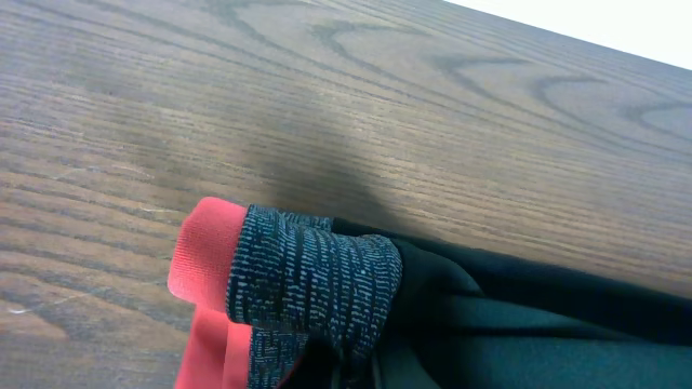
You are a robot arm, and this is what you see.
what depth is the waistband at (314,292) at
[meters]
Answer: 0.083 m
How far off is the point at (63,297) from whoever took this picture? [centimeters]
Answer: 16.4 cm
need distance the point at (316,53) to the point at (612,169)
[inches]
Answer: 10.6 in
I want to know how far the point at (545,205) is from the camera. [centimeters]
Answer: 26.2 cm
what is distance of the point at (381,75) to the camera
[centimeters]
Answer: 28.6 cm
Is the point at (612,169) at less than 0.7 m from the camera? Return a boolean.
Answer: true
